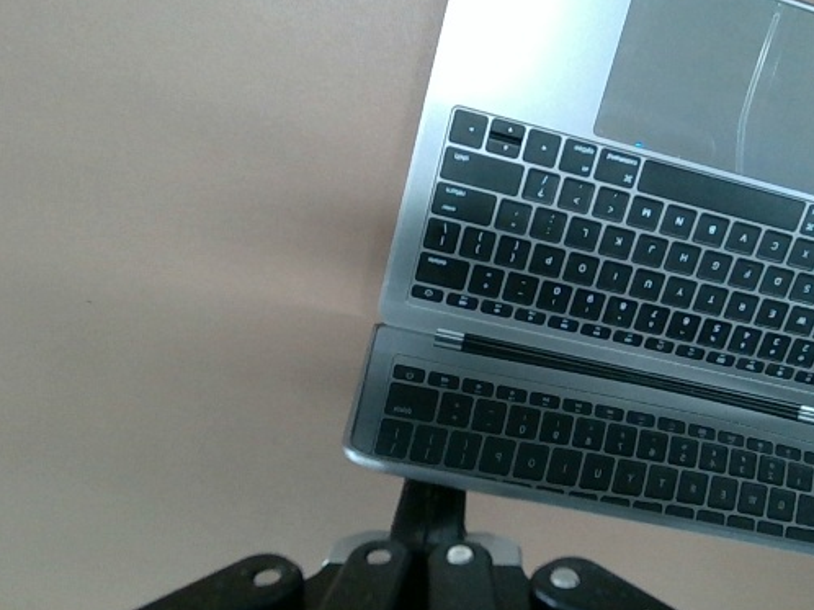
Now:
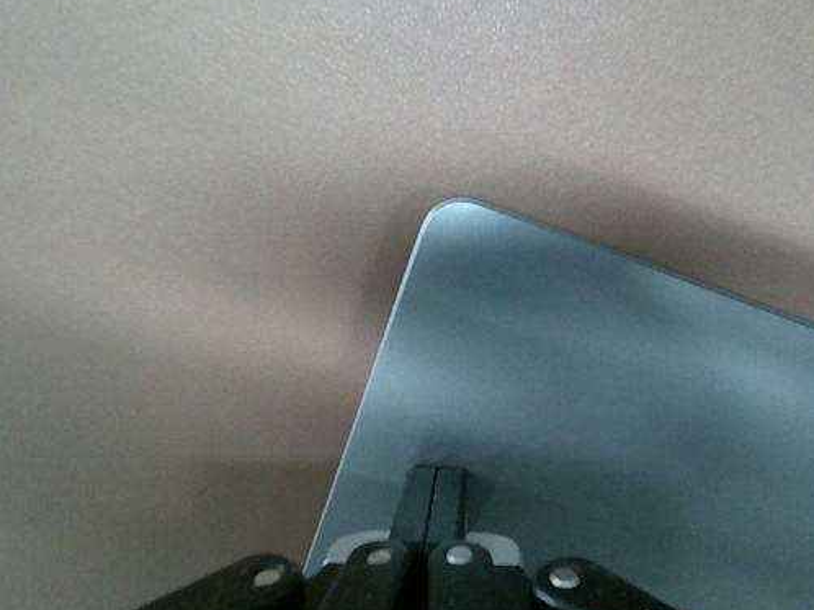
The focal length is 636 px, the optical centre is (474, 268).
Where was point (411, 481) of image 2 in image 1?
on the gripper
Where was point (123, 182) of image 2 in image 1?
out of view
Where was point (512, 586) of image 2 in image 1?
on the gripper
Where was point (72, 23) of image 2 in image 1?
out of view
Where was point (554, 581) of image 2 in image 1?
on the gripper
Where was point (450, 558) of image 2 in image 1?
on the gripper
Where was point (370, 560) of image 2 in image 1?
on the gripper
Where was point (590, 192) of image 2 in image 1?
out of view
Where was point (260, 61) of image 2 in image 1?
out of view
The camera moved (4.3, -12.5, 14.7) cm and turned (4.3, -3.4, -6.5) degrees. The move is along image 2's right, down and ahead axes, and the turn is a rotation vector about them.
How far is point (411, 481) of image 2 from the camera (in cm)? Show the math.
Match in image 1: it moves with the camera, so can't triangulate
Depth by eye ≈ 15.3 cm
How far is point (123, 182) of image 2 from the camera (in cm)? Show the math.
Match in image 1: out of view, so can't triangulate
Depth by eye ≈ 15.4 cm
